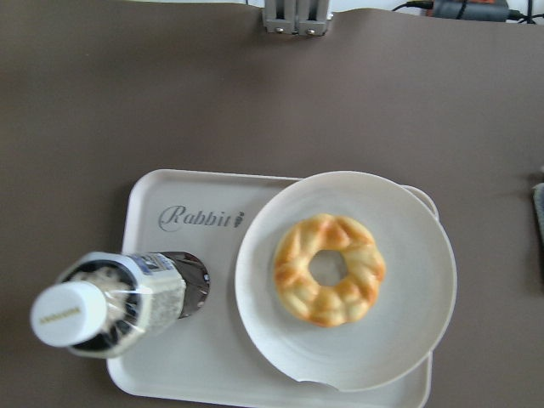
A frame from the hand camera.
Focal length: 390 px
[INFO] the white plate @ column 358, row 356 depth (from camera): 14.5 inches
[INFO] gripper opening for the braided donut: 3.9 inches
[INFO] the white plate @ column 358, row 356 width (real): 7.8 inches
[INFO] distant one of the braided donut, the cap: the braided donut
